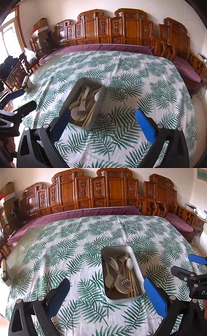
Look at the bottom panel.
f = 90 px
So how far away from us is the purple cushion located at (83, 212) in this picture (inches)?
42.8 in
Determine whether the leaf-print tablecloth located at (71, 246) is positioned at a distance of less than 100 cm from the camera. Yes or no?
yes
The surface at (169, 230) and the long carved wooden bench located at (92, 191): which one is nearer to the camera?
the surface at (169, 230)
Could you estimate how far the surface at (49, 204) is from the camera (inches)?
45.0 in
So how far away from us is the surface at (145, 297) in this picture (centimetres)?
25.8 cm
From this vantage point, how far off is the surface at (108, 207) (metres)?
1.160 m
